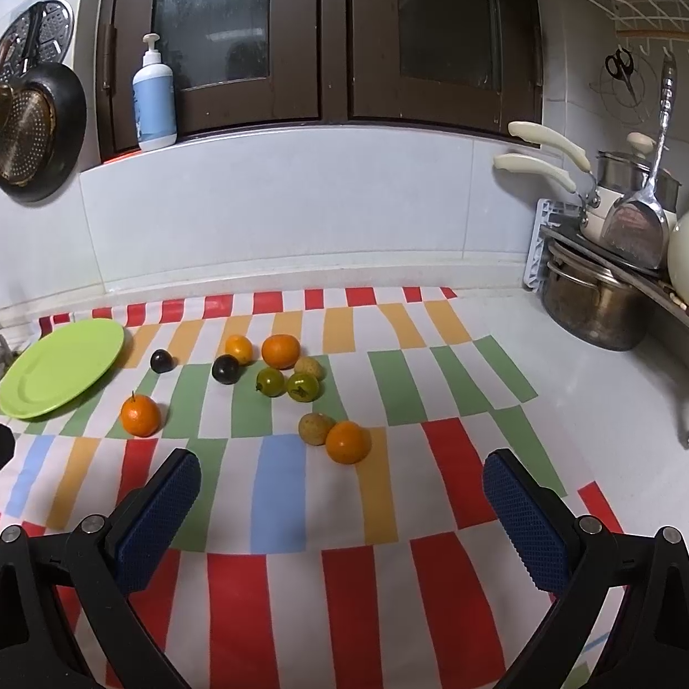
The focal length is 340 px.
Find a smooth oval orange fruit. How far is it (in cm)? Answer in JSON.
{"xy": [347, 444], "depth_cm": 25.4}
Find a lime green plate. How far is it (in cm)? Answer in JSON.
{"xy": [69, 359], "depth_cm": 37.1}
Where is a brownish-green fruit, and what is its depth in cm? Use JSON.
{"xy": [304, 387], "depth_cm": 31.1}
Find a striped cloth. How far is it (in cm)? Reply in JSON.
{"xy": [304, 569], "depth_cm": 18.8}
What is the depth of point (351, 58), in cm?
37.6
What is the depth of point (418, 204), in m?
0.46
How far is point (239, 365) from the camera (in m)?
0.35
